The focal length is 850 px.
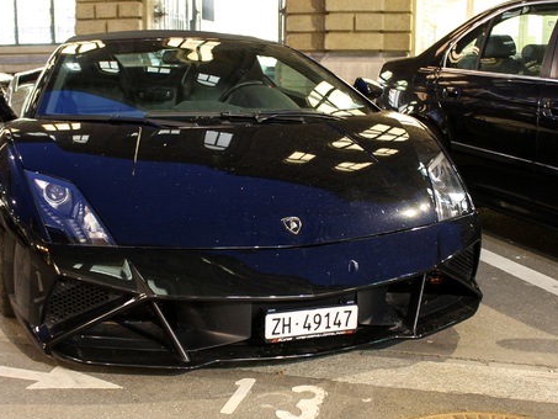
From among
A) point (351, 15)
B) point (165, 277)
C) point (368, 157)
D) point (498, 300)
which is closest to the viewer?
point (165, 277)

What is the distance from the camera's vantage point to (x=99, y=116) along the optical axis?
4.03 metres

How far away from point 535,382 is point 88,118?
7.55ft

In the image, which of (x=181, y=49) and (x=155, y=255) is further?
(x=181, y=49)

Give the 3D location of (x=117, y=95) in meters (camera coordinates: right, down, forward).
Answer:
(-0.81, -0.57, 4.27)

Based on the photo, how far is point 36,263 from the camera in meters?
3.16

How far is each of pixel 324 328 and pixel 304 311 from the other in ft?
0.35

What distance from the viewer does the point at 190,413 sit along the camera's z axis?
10.1ft

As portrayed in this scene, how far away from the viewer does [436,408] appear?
10.3ft

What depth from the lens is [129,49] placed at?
4629 millimetres

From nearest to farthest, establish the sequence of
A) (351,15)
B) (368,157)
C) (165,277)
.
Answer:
(165,277) → (368,157) → (351,15)

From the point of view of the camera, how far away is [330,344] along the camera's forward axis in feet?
10.2

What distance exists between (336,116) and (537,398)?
1673 millimetres

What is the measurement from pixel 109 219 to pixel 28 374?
798 millimetres

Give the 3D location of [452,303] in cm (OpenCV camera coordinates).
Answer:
(70, 38, 343)

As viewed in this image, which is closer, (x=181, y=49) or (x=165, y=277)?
(x=165, y=277)

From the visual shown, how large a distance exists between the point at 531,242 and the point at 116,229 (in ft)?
11.5

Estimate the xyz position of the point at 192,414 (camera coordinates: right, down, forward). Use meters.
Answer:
(-0.31, 0.74, 3.06)

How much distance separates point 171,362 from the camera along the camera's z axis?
9.74 ft

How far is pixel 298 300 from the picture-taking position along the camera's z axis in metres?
3.01

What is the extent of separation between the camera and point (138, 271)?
9.77ft

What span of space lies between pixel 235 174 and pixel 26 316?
977 mm
